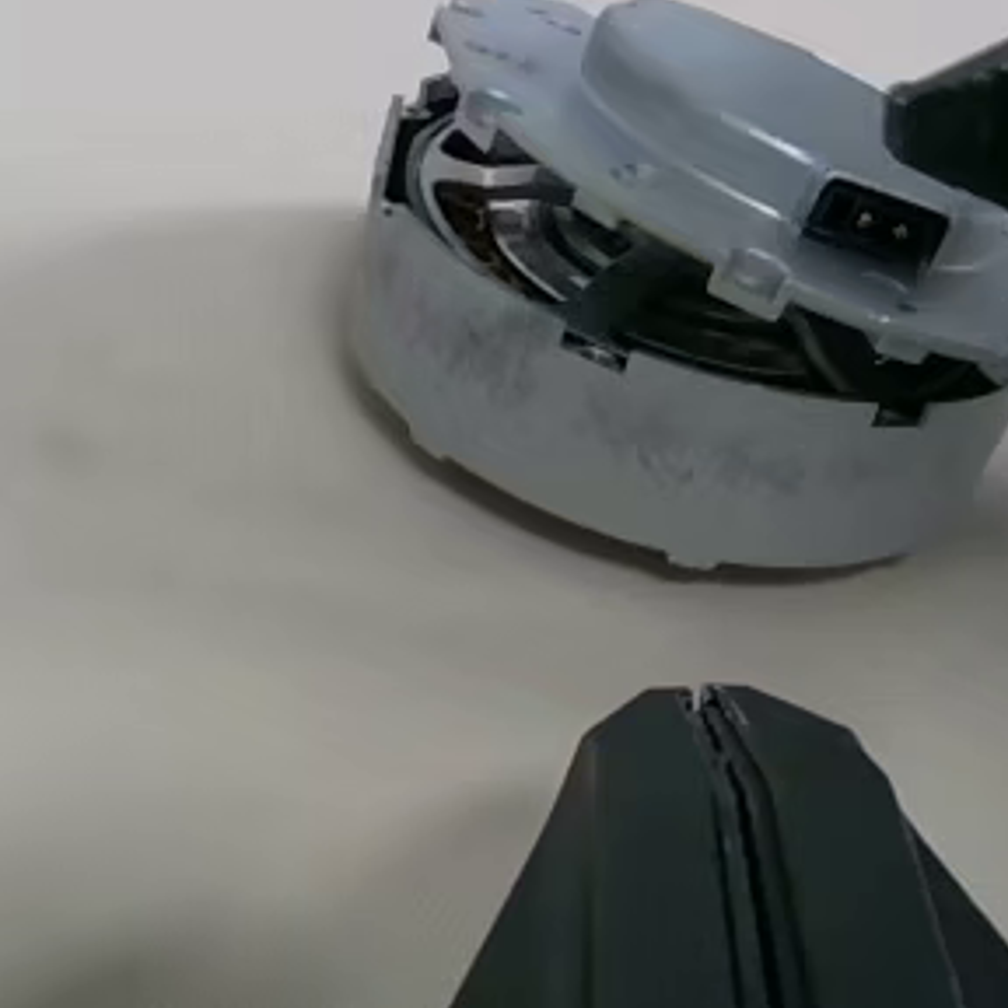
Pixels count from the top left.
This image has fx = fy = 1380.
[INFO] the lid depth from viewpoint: 0.15 metres
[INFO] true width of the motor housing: 0.08 metres
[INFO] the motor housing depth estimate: 0.16 metres
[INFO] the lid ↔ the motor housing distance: 0.04 metres
